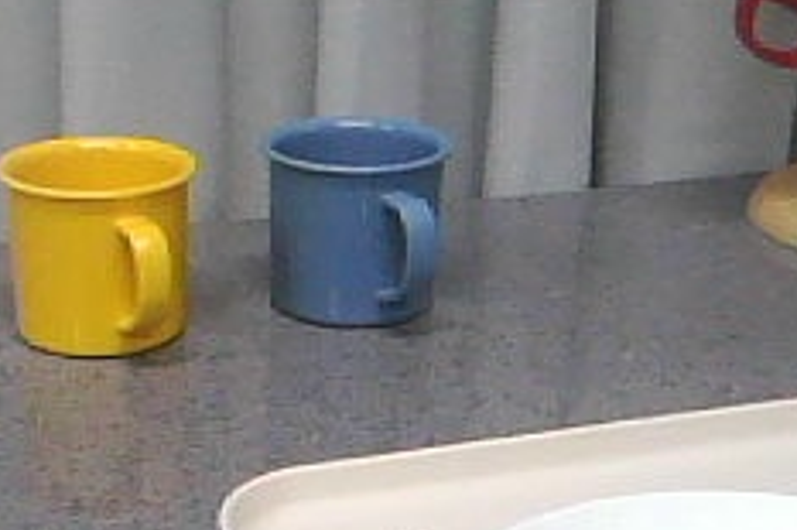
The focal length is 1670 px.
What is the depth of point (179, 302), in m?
0.651
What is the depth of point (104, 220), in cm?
62.1
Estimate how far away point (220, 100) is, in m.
0.795
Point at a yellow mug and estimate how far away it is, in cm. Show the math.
Position in the image: (97, 203)
Opposite edges: (11, 246), (186, 246)
Apparent size = 186 - 11 = 175 px
Real size: about 6.7 cm
Distance from the camera = focal length * real size / apparent size = 1670 * 6.7 / 175 = 63.9 cm
